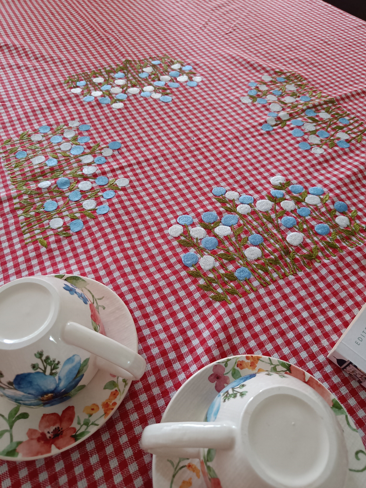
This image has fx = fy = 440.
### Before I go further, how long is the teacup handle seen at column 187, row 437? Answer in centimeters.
About 5.5 centimetres.

